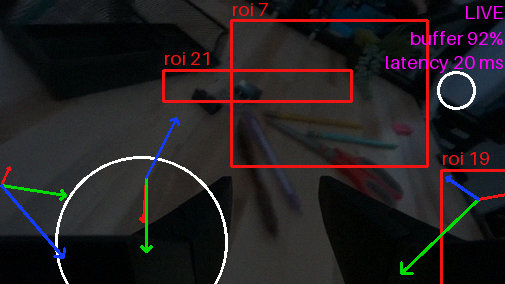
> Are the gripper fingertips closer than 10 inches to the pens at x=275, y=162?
Yes
